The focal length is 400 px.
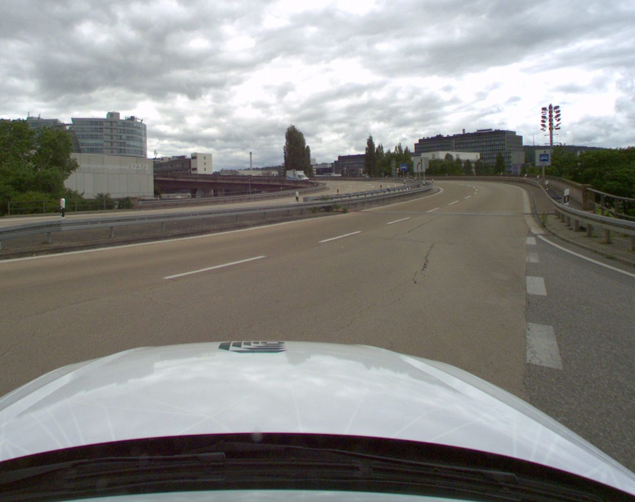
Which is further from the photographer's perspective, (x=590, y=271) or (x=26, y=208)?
(x=26, y=208)

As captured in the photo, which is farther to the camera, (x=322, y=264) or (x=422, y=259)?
(x=422, y=259)

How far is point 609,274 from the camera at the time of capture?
8.37 meters

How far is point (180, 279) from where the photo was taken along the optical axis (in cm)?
682

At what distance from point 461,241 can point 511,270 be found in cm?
403

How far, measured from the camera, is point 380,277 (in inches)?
295

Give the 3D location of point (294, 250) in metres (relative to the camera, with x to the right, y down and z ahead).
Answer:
(-0.65, -0.02, 10.35)

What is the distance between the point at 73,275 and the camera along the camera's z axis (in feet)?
21.9

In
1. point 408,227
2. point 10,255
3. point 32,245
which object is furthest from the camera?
point 408,227

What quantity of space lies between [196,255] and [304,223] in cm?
865

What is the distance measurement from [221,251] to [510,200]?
24290 millimetres

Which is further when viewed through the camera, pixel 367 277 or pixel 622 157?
pixel 622 157

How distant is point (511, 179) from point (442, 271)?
53.5 meters

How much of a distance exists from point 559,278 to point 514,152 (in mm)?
53232

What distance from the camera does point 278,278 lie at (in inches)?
281

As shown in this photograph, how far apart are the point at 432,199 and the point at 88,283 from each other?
3005cm

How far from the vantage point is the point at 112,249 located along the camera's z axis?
969 cm

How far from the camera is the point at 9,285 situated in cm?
580

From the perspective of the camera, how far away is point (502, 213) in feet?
70.3

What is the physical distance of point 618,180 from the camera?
66.0 m

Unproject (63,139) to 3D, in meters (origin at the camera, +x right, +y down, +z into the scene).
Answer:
(-37.98, -16.06, 52.97)

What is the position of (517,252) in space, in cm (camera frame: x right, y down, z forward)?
(451, -5, 1046)

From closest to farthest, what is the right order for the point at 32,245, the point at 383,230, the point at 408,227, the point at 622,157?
the point at 32,245 → the point at 383,230 → the point at 408,227 → the point at 622,157
